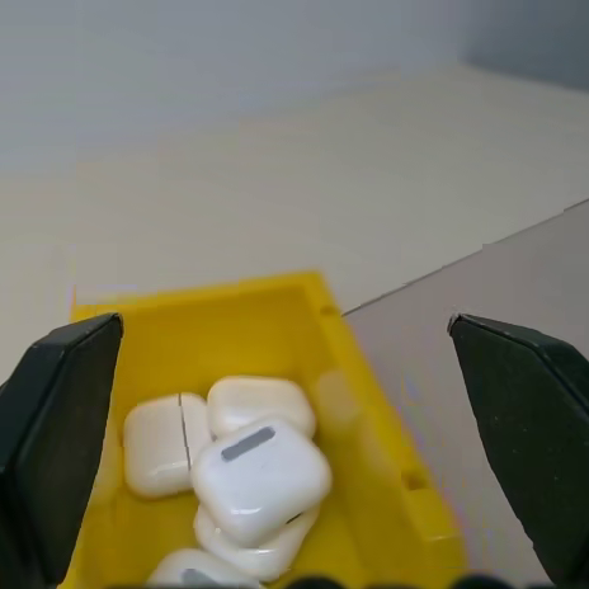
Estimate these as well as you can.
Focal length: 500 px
Q: For my lab report, what is the width of the white case near column 262, row 475? (Unit: cm) Answer in JSON.
A: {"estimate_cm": 5}
